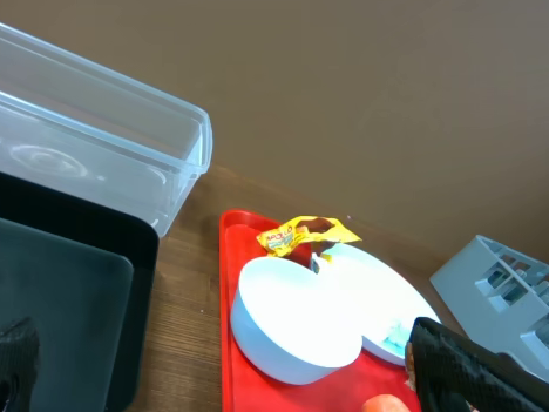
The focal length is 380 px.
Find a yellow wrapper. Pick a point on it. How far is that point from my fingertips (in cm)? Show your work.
Where the fingertips would meet: at (222, 337), depth ≈ 9.5 cm
Yellow wrapper: at (305, 229), depth ≈ 43.6 cm
Forward = object depth − fingertip depth = 43.6 − 9.5 = 34.1 cm
Right of the fingertips ≈ 9.1 cm
Down from the fingertips ≈ -0.3 cm
Total distance = √(forward² + right² + down²) = √(34.1² + 9.1² + (-0.3)²) = 35.3 cm
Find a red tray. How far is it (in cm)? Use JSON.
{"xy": [371, 377], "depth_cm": 36.1}
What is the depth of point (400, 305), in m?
0.491
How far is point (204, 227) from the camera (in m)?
0.455
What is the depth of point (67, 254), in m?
0.322
